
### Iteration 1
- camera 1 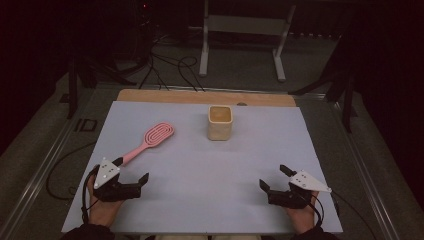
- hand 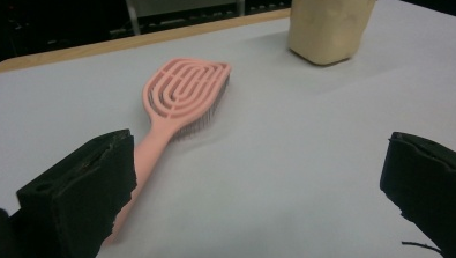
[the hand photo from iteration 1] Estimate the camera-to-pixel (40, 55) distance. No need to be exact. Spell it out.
forty-one centimetres

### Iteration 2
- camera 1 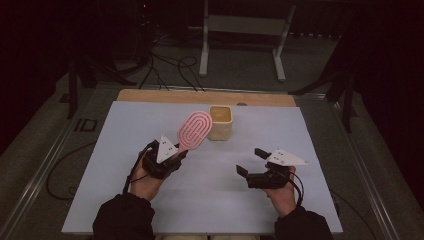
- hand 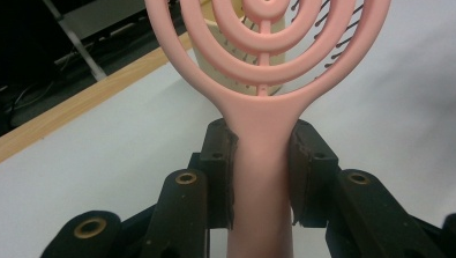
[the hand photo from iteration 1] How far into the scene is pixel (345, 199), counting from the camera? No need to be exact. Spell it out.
nineteen centimetres
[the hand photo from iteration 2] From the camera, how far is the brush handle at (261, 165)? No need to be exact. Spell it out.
eight centimetres
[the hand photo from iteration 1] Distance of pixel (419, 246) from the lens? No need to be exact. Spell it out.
sixteen centimetres
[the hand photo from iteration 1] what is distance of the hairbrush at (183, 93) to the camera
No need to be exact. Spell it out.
twenty-five centimetres
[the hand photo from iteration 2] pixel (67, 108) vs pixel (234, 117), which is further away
pixel (67, 108)
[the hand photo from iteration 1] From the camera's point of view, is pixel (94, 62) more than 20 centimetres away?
yes
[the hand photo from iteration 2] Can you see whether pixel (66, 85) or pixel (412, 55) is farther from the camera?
pixel (66, 85)
